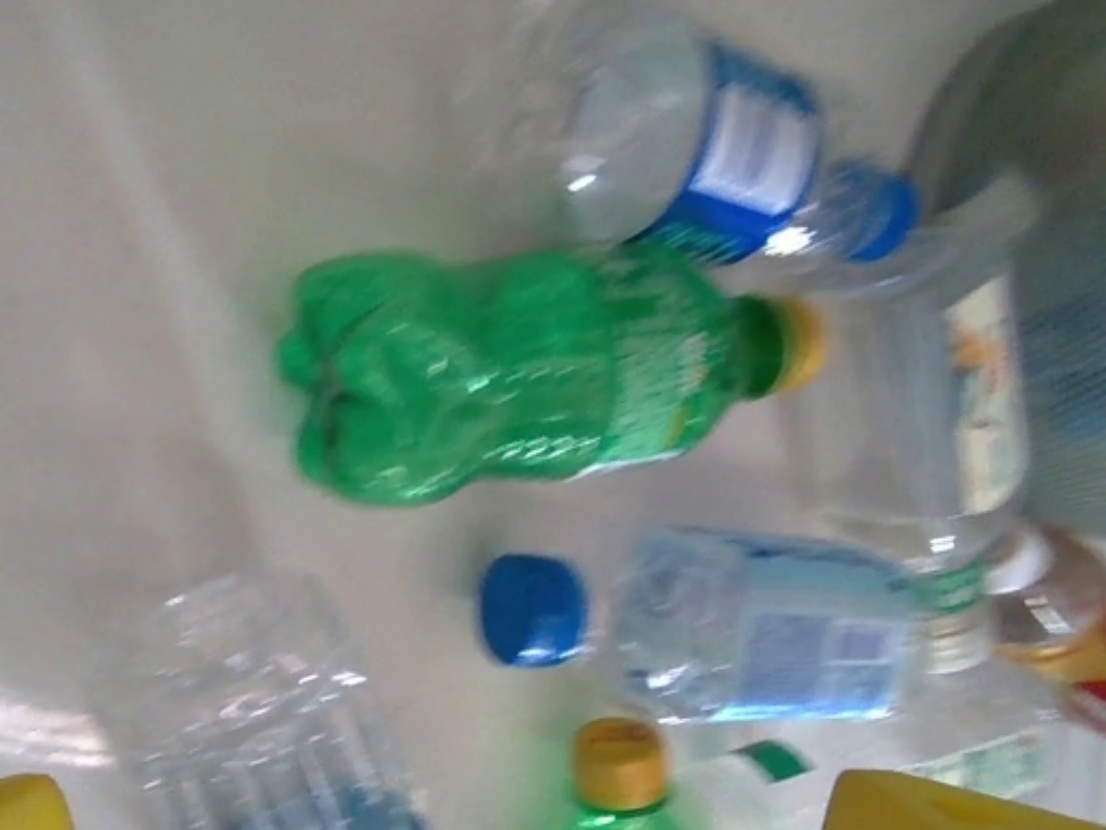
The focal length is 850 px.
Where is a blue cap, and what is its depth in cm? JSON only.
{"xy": [532, 601], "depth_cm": 22.9}
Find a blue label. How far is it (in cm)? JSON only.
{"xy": [753, 172], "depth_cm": 21.4}
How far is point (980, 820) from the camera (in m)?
0.077
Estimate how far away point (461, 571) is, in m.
0.260
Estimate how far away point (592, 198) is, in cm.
21.0
